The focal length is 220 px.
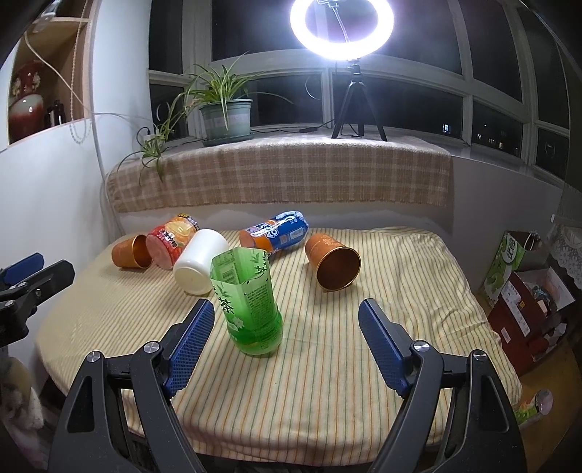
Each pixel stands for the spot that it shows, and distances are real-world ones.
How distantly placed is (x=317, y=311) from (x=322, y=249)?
0.089 metres

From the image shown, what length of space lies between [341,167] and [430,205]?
238mm

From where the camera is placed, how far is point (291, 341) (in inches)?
9.93

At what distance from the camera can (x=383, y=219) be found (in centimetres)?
47.7

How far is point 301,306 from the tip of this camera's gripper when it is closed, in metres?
0.179

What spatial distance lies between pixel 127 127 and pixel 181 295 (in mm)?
638

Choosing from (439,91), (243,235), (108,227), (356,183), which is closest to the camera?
(243,235)

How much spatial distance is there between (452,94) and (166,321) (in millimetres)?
1595

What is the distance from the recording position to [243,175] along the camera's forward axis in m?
0.458

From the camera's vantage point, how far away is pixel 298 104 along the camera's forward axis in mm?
1014

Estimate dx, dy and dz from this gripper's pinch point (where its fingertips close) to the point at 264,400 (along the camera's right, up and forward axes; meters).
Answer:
(-0.024, -0.125, 0.057)

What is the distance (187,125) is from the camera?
3.314 ft

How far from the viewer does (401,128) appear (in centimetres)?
100.6

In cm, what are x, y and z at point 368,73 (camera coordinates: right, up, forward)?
(42.0, 86.7, 85.3)

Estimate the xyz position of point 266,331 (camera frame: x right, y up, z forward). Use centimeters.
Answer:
(-2.1, -9.2, 21.8)

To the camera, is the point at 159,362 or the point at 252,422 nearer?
the point at 159,362

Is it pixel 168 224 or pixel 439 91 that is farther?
pixel 439 91

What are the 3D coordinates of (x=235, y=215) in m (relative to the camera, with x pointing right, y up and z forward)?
(-0.119, 0.062, 0.512)

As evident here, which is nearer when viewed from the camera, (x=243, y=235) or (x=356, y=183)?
(x=243, y=235)

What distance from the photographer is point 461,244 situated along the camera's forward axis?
490 millimetres

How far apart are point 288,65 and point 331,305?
111.9 cm

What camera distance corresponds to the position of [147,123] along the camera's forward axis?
63.8 cm

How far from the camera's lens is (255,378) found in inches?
8.27

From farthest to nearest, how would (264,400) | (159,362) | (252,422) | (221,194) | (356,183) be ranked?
(221,194) → (356,183) → (264,400) → (252,422) → (159,362)

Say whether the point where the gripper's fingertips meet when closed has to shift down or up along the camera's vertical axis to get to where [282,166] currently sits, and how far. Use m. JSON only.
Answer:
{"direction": "up", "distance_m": 0.190}

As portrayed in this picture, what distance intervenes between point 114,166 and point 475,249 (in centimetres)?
112.5

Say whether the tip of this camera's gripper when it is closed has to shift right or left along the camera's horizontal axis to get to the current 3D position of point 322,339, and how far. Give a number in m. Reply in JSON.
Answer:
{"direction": "right", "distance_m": 0.042}
